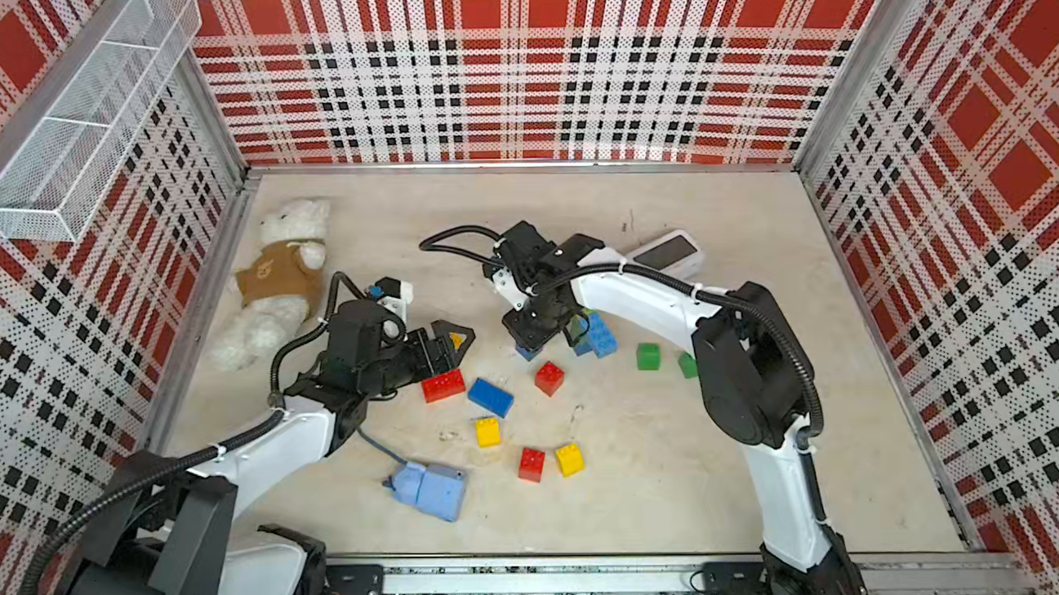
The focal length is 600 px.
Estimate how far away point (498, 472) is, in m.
0.852
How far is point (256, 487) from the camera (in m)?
0.517
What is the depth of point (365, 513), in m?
0.831
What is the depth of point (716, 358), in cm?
52.5
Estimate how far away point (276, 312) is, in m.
0.913
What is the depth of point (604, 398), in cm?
92.6
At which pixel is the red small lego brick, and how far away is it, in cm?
(549, 377), 90.2 cm
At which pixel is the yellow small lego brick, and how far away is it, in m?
(571, 459), 0.845 m
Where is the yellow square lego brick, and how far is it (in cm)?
(487, 429), 86.8 cm
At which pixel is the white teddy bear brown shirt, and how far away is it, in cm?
(277, 295), 93.4 cm
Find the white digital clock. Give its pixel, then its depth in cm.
(683, 258), 102.5 cm
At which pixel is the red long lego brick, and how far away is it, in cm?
(439, 387), 91.3 cm
